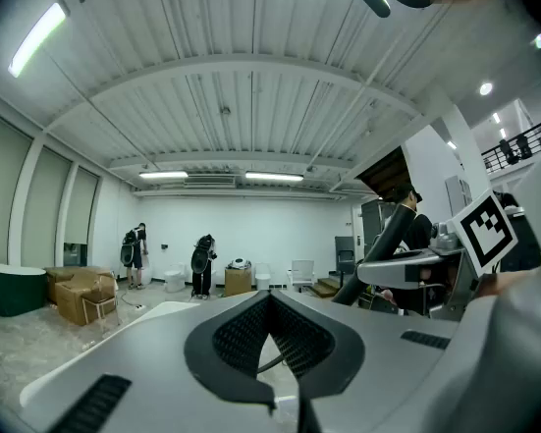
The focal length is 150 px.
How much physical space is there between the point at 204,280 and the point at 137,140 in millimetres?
3038

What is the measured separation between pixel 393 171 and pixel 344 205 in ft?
6.762

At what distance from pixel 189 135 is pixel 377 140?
125.50 inches

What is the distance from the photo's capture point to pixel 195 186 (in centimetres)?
345.6

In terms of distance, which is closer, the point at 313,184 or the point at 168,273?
the point at 168,273

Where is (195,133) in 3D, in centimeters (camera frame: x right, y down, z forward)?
(-122.1, -137.5, 208.6)

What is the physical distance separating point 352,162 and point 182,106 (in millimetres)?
3337

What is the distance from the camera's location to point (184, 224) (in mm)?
3790

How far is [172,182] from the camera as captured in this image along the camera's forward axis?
3621 millimetres

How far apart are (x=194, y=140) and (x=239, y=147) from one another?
2.658 ft

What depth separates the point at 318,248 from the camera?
4.196 meters

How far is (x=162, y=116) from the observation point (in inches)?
63.16

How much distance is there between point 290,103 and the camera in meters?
1.644

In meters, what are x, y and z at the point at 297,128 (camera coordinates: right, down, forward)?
(0.417, -1.381, 2.094)

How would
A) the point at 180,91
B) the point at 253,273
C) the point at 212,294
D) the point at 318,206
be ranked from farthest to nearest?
the point at 318,206 → the point at 253,273 → the point at 212,294 → the point at 180,91

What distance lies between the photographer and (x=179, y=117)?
66.92 inches

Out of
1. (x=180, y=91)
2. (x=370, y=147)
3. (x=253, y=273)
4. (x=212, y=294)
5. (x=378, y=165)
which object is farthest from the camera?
(x=253, y=273)

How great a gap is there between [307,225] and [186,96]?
3.978 meters

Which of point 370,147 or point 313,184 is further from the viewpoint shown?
point 313,184

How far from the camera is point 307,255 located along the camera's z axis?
4119 mm

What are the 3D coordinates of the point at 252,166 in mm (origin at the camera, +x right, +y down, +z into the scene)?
(-404, -1153, 3282)

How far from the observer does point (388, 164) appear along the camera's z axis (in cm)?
252.3

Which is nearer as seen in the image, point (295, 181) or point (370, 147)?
point (370, 147)
